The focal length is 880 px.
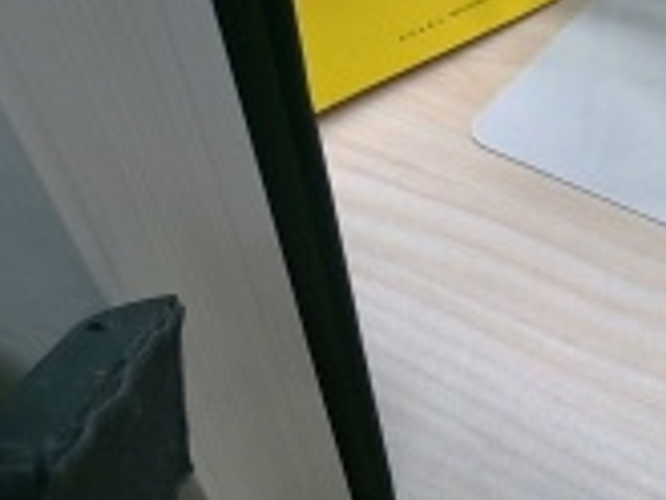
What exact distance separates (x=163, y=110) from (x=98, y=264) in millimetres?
18

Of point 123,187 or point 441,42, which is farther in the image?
point 441,42

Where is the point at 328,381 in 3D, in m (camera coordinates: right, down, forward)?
(0.000, 0.027, 0.178)

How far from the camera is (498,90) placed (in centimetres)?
31.3

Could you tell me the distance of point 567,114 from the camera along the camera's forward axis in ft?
0.981

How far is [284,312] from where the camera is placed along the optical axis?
155 mm

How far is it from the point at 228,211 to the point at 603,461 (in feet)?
0.459

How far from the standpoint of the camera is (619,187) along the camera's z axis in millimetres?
274

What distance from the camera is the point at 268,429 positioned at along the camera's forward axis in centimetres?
16.1

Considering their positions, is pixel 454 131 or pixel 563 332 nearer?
pixel 563 332

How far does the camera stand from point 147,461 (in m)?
0.084

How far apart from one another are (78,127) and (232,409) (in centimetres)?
6.5

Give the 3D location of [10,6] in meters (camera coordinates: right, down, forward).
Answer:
(-0.027, -0.021, 0.078)

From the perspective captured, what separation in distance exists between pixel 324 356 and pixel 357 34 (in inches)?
6.72

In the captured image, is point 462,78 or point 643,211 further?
point 462,78

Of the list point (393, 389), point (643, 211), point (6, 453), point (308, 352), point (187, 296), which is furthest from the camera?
point (643, 211)

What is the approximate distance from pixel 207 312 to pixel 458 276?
0.494ft

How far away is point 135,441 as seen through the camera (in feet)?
0.265

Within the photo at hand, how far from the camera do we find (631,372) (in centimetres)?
23.1

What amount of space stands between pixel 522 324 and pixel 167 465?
172mm

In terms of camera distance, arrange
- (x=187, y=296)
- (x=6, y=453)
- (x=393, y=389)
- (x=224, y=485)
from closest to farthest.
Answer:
(x=6, y=453) < (x=187, y=296) < (x=224, y=485) < (x=393, y=389)

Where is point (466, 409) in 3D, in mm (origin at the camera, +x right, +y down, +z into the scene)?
(36, 43, 232)

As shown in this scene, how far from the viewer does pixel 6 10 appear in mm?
78
